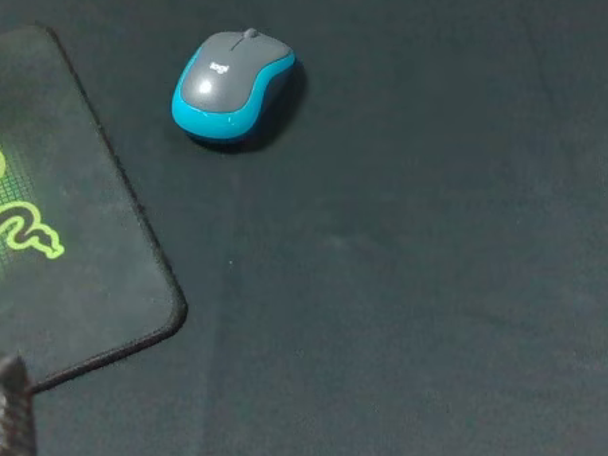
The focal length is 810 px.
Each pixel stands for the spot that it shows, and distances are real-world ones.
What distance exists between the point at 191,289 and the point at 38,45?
24.2cm

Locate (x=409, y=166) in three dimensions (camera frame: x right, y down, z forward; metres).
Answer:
(0.064, -0.038, 0.490)

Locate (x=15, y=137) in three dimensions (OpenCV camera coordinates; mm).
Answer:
(-181, -57, 512)

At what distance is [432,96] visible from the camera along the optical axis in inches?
20.81

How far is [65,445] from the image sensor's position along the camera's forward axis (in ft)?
1.268

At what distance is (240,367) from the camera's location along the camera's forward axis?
1.341 feet

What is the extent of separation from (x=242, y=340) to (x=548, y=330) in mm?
156

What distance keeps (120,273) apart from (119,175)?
74mm

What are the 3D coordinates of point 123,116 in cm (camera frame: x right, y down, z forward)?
(-11.7, -7.2, 52.4)

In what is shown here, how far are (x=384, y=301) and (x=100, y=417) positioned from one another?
153 millimetres

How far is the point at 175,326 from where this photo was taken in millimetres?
425

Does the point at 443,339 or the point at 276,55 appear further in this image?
the point at 276,55

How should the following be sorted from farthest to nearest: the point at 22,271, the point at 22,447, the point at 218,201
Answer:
the point at 218,201, the point at 22,271, the point at 22,447

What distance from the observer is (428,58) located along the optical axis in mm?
552

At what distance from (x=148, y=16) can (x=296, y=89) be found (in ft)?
0.445

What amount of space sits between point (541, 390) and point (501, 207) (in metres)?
0.116

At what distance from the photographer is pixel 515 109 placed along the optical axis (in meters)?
0.518

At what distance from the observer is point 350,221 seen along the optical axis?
46.5cm

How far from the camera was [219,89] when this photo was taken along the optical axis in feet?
1.581

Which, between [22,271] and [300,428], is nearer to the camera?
[300,428]

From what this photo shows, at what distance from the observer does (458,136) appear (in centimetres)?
50.4

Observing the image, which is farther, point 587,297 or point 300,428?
point 587,297

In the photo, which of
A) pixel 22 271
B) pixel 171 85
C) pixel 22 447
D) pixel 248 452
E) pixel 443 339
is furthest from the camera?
pixel 171 85
